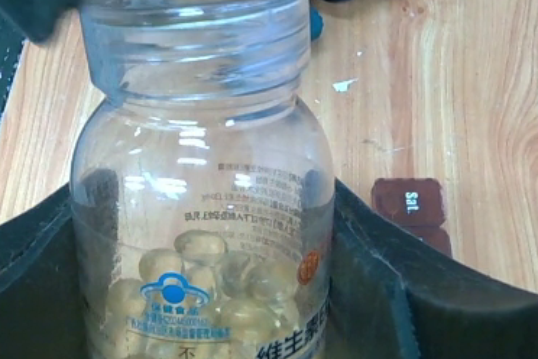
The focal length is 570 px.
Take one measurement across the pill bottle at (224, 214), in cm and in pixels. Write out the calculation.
True size ≈ 4.7 cm
Edges: (74, 214), (331, 214)
Size in pixels = 331 − 74 = 257 px
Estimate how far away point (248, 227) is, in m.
0.091
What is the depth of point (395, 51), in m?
0.390
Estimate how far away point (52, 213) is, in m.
0.108
